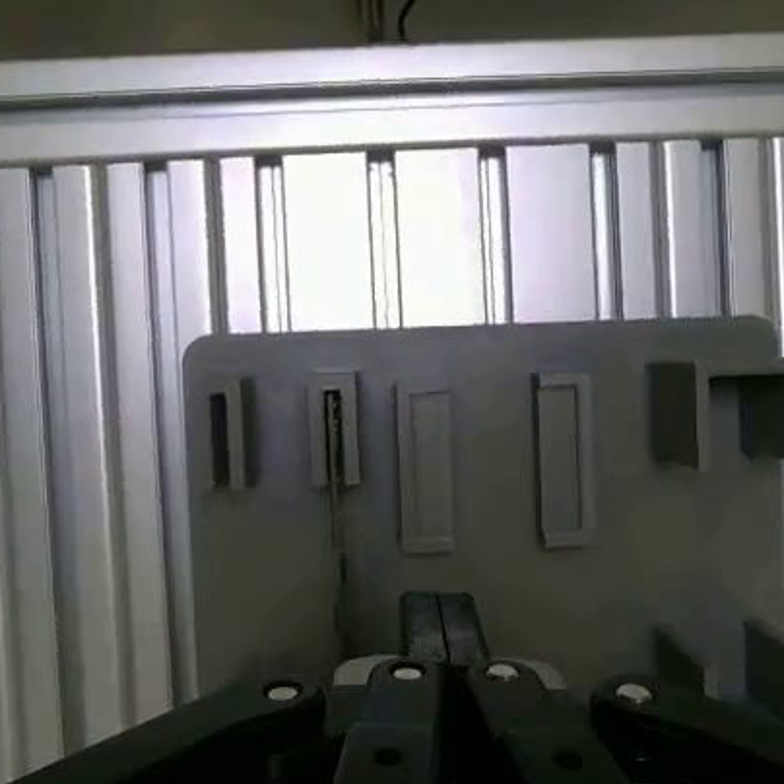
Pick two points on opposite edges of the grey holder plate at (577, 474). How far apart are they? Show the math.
Physical size ≈ 20.7 cm
Opposite edges: (193, 524), (781, 504)
Size in the image = √((781 − 193)² + (524 − 504)²) = 588 px
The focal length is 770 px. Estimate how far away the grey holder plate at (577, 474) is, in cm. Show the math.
Depth = focal length × physical size / size in the image = 770 × 20.7 / 588 = 27.1 cm
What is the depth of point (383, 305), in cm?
27.2
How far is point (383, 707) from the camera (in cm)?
9.7
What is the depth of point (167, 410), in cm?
27.0
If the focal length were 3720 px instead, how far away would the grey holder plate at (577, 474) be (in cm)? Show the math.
Depth = focal length × physical size / size in the image = 3720 × 20.7 / 588 = 131.0 cm
